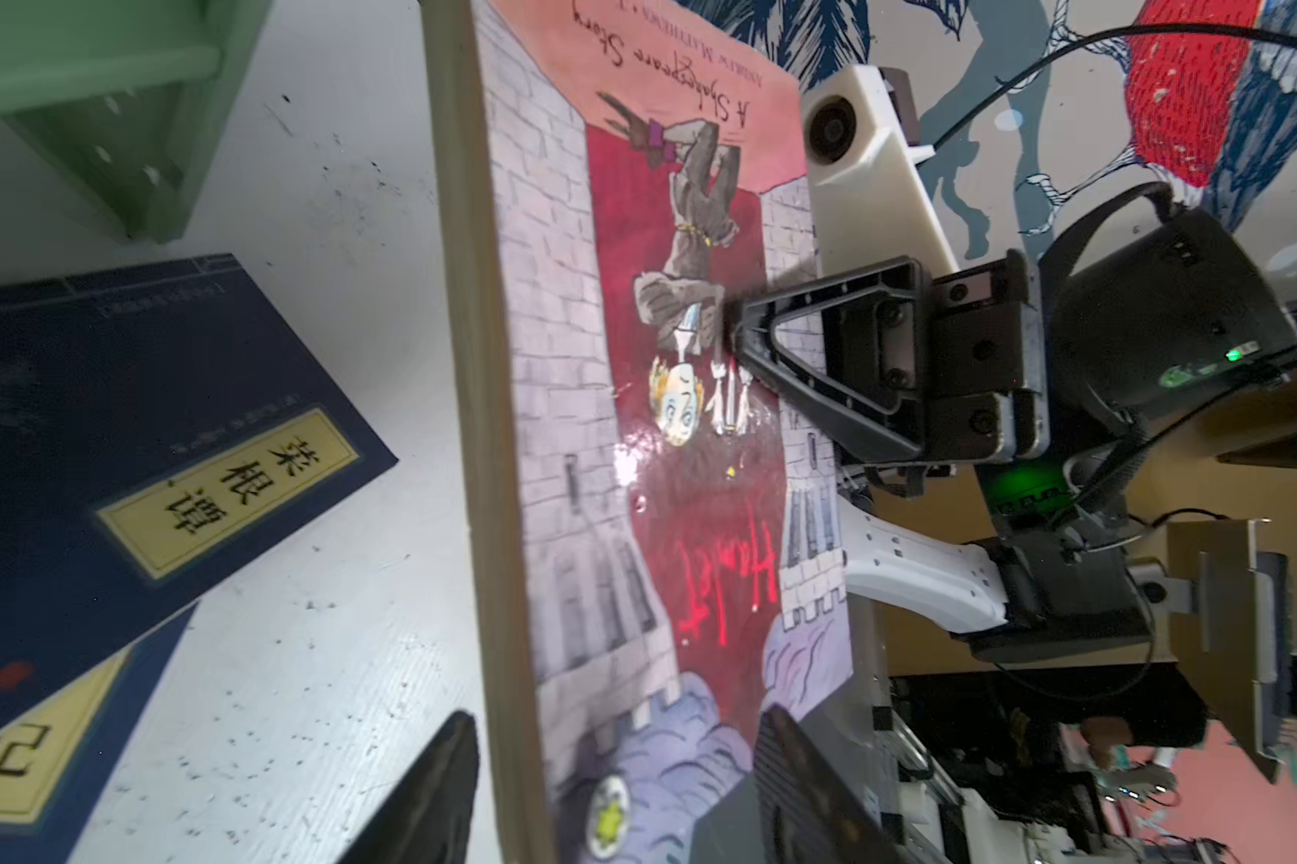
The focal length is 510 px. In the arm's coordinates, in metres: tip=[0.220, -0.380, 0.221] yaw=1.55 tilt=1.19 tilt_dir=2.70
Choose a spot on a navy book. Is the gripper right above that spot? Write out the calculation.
Navy book: at (129, 430)
Spot straight below the gripper: (586, 730)
Error right in the image ≈ -0.090 m
Error up in the image ≈ 0.100 m
Image right, in the arm's axes = (cos(yaw), sin(yaw)) = (cos(1.55), sin(1.55)) = (0.021, 1.000)
Image up, in the arm's axes = (-sin(yaw), cos(yaw)) = (-1.000, 0.021)
Move = error right · image right + error up · image up = -0.090 · (0.021, 1.000) + 0.100 · (-1.000, 0.021) = (-0.102, -0.088) m
Target = tip + move = (0.220, -0.380) + (-0.102, -0.088) = (0.118, -0.468) m
Distance to move = √((-0.102)² + (-0.088)²) = 0.135 m
Lined up (within 0.02 m)? 0.135 ≥ 0.02, so no
